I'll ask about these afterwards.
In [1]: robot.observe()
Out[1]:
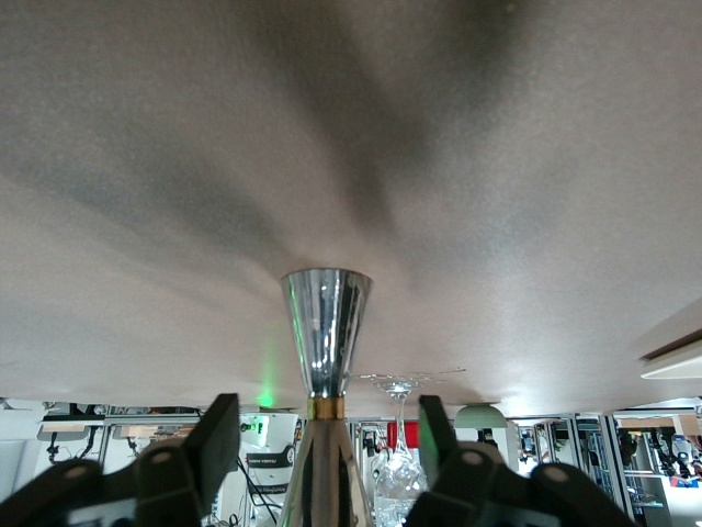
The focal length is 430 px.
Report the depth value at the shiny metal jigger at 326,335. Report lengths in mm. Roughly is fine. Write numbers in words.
one hundred seventy-two millimetres
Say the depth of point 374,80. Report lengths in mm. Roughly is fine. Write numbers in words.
seventy-eight millimetres
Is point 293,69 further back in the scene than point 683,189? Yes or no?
no
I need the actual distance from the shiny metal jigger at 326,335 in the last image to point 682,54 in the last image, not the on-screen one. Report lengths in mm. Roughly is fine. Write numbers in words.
one hundred thirty-six millimetres
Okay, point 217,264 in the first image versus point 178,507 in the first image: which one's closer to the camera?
point 178,507 in the first image
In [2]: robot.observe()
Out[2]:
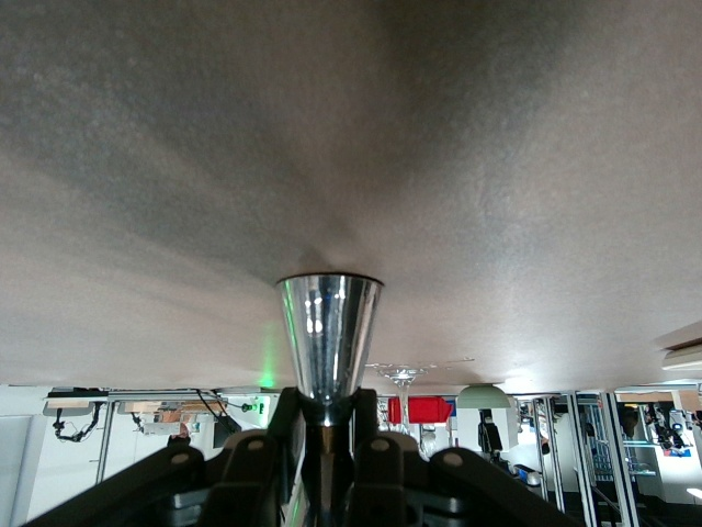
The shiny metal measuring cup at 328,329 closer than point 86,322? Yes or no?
yes
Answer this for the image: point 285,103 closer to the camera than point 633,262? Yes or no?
yes
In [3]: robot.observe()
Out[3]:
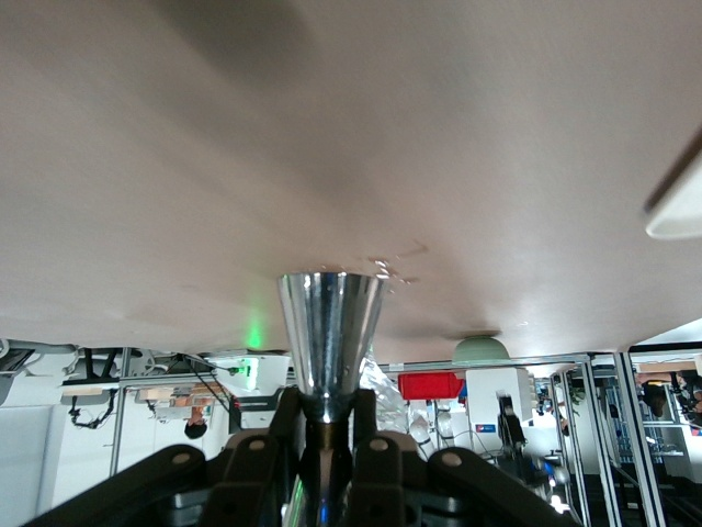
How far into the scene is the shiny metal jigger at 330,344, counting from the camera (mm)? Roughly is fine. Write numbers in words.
one hundred forty-one millimetres
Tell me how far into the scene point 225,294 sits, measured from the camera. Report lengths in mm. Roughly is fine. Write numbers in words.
four hundred ninety-six millimetres
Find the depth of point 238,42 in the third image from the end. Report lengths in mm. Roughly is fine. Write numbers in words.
seventy millimetres
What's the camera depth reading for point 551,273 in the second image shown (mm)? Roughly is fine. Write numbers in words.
one hundred forty-three millimetres
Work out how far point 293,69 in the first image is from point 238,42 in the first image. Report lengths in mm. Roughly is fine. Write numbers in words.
ten millimetres
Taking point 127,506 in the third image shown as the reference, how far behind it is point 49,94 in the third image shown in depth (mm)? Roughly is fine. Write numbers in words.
seventy-four millimetres
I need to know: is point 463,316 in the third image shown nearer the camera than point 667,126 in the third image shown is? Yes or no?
no
